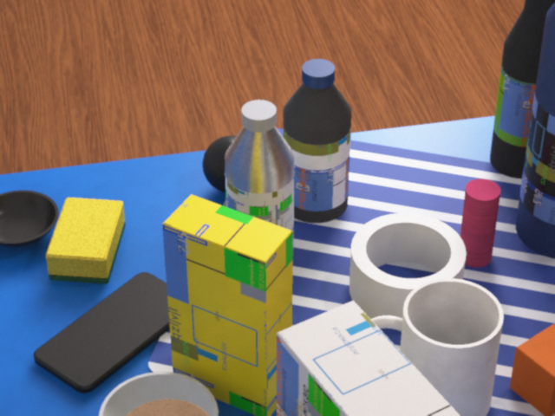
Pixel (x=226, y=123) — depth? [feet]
~9.5 feet
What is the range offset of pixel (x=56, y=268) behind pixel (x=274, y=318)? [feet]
~0.6 feet
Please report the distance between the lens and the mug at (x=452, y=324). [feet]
~3.7 feet
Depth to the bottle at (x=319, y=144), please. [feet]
~4.1 feet
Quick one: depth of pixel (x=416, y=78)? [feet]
~9.9 feet
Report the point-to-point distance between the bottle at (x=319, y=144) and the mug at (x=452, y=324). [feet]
~0.7 feet
